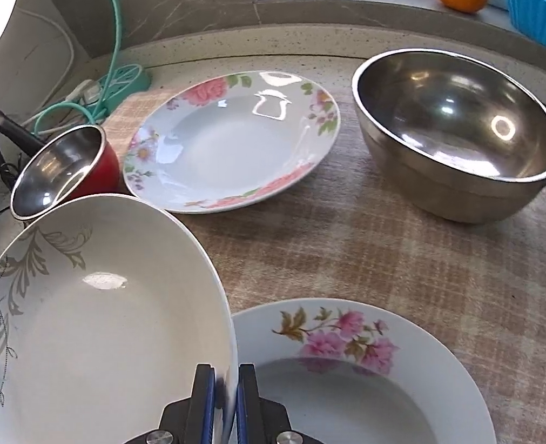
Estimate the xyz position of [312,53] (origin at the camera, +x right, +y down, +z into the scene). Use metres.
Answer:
(0.063, -0.244, 0.435)

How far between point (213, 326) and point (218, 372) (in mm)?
19

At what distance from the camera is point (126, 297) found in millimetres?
155

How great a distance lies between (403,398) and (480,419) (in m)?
0.045

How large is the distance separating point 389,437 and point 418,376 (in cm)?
3.4

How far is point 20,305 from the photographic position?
0.155 metres

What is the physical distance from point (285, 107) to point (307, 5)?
0.221 metres

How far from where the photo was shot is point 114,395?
13.0cm

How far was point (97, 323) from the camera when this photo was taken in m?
0.152

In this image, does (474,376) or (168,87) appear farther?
(168,87)

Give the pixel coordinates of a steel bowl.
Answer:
(455, 134)

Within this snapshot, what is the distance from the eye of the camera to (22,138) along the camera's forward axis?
314 millimetres

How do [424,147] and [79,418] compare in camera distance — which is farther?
[424,147]

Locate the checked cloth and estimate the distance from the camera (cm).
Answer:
(492, 291), 17.9 cm

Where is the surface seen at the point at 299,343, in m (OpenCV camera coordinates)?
(0.015, 0.061, 0.163)

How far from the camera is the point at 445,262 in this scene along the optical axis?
0.196 metres

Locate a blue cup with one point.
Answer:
(538, 18)

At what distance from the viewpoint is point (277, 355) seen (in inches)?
6.36

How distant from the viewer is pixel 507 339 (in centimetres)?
16.1

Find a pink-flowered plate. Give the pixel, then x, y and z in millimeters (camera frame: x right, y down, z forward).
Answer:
(357, 426), at (47, 100, 143)
